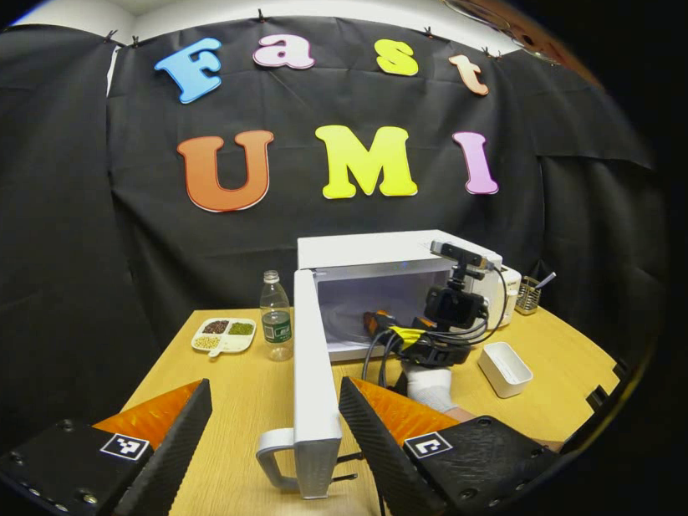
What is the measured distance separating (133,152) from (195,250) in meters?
0.431

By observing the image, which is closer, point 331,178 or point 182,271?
point 182,271

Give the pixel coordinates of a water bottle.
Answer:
[275,318]

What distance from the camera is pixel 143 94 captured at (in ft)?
1.771

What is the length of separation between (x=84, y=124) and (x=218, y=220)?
0.598m

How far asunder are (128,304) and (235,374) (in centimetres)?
48.9

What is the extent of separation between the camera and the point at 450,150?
0.893m

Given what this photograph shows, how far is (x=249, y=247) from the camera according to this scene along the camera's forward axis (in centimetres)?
77.6

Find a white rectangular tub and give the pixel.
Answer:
(505, 368)

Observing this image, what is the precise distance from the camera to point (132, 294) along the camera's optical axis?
0.635m

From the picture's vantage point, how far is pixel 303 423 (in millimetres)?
128

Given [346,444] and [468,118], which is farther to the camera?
[468,118]

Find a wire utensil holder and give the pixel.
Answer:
[527, 295]

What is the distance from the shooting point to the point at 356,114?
0.812m

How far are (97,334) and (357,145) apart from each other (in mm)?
1076

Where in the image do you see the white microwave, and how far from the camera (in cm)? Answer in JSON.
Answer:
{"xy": [371, 251], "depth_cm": 51.9}

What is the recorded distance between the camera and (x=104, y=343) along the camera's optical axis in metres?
0.509

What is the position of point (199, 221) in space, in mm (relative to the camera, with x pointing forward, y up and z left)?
(712, 132, 429)

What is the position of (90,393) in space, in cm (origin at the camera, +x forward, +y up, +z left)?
(41.6, -46.9, 71.9)

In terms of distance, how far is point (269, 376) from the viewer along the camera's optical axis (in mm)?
463

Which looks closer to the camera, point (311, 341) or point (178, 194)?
point (311, 341)
